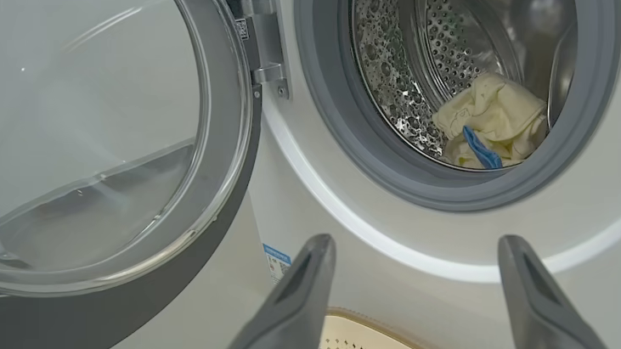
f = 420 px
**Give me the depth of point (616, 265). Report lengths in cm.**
29.5cm.

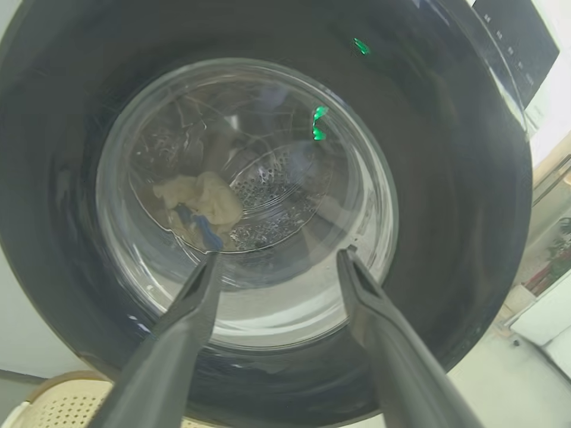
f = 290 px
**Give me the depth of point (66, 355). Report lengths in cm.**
41.8cm.

